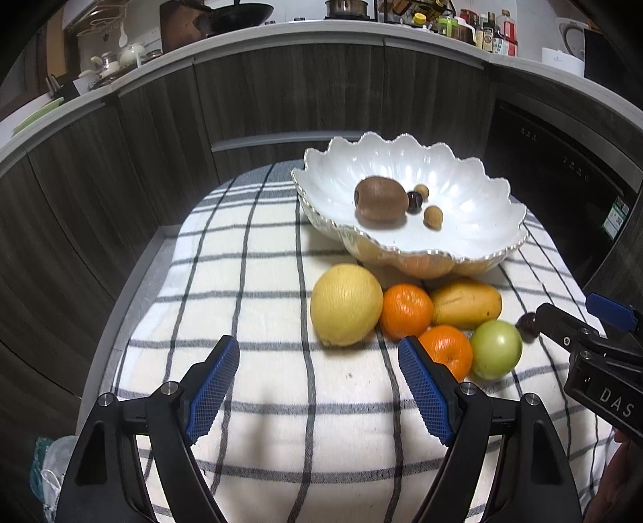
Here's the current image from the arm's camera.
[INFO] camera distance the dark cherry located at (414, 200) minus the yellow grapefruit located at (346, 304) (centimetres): 12
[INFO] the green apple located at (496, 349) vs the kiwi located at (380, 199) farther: kiwi
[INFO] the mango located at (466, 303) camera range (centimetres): 18
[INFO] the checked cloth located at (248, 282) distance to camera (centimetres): 24
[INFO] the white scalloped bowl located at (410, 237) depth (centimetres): 27
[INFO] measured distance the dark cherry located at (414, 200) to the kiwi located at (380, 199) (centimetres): 6
